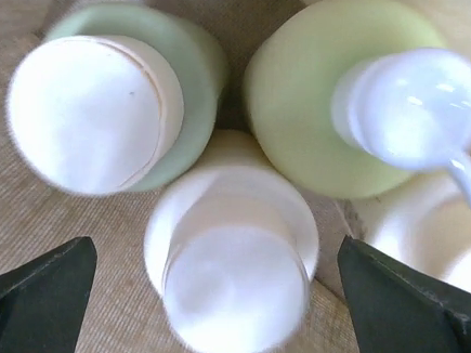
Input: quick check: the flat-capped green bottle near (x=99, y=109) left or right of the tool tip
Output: left
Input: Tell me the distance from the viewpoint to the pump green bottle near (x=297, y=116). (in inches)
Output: roughly 5.9 inches
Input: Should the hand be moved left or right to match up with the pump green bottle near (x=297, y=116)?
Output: right
